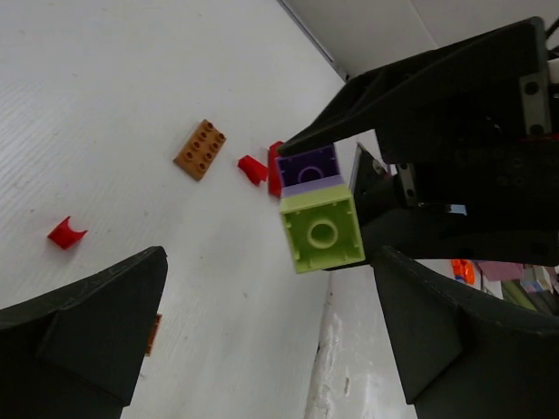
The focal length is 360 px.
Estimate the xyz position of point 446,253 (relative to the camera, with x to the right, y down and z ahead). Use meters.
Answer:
(0.090, 0.024, 0.190)

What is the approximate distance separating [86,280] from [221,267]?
24.0 centimetres

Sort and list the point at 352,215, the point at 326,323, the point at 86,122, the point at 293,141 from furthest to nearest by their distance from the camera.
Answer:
the point at 326,323, the point at 86,122, the point at 293,141, the point at 352,215

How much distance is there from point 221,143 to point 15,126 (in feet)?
0.583

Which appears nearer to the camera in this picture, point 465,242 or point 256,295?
point 465,242

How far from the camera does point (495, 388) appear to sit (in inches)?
2.61

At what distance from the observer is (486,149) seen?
18.1cm

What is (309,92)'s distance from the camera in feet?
1.809

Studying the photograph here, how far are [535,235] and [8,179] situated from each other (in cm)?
32.0

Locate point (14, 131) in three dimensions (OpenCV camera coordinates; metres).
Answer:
(-0.191, -0.056, 0.254)

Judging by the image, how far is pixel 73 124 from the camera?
286 mm

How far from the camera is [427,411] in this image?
0.316ft

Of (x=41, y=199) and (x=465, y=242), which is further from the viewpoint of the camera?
(x=41, y=199)

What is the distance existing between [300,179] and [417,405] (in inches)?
4.58

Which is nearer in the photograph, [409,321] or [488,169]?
[409,321]

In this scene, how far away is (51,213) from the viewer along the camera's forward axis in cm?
25.5

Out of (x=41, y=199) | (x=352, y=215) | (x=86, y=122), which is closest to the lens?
(x=352, y=215)

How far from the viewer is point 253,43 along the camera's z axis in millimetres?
486

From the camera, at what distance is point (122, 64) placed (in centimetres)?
33.3

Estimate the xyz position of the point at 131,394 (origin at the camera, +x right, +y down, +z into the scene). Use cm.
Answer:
(-5.0, 6.2, 11.8)

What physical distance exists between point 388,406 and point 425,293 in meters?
0.432

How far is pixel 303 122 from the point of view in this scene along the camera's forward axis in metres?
0.514

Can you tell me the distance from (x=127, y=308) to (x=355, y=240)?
9.4cm
